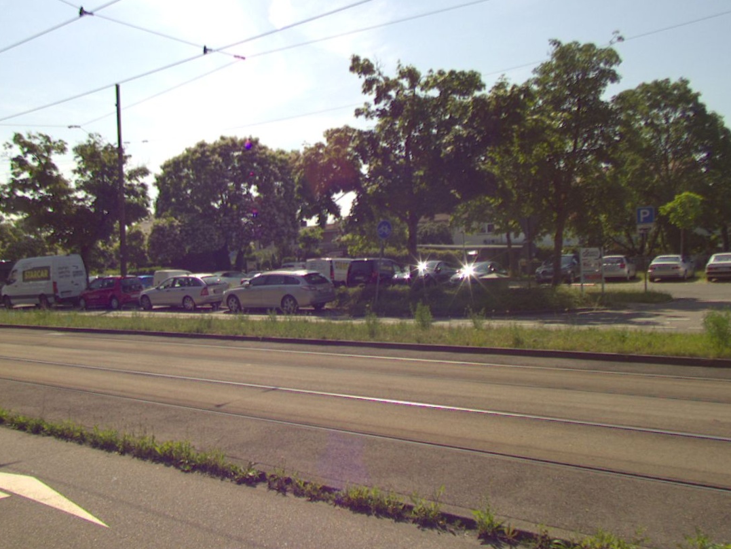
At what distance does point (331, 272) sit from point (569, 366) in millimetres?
24491

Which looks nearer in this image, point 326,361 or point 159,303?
point 326,361

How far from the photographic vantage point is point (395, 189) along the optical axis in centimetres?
2388

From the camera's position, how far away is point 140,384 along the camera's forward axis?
9.26 m

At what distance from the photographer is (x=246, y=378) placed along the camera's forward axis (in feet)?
31.6

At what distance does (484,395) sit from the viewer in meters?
8.04

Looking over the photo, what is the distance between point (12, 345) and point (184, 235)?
41951 millimetres

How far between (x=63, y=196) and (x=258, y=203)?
84.5 ft

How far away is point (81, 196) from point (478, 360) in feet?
98.0

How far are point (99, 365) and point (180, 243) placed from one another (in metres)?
46.2

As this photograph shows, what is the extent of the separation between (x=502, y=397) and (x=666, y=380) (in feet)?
7.95

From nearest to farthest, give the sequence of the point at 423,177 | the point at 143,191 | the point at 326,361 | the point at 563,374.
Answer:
1. the point at 563,374
2. the point at 326,361
3. the point at 423,177
4. the point at 143,191

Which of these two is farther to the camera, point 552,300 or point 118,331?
point 552,300

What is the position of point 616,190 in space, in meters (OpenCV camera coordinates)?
(9.47, -3.13, 28.04)

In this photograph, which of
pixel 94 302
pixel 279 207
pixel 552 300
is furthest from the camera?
pixel 279 207

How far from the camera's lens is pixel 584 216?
27716 millimetres

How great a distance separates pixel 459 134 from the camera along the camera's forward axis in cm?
2280

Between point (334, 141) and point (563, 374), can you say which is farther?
point (334, 141)

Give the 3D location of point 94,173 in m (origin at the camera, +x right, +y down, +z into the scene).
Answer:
(-15.27, -5.56, 36.53)

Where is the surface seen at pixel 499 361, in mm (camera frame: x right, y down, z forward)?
(1966, 1268, 10650)

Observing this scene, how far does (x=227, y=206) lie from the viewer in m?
63.2

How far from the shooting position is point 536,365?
10.3 metres

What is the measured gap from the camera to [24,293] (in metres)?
32.5
